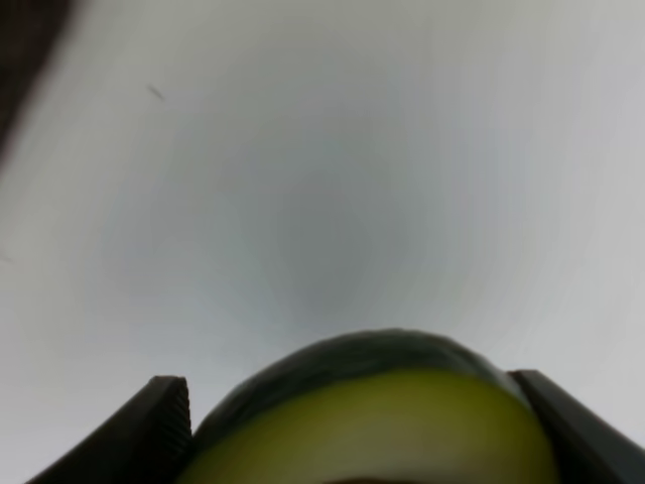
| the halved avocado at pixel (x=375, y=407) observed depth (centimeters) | 8 |
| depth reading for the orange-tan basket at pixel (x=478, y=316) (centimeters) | Not in view. |
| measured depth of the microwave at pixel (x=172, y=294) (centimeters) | No microwave visible. |
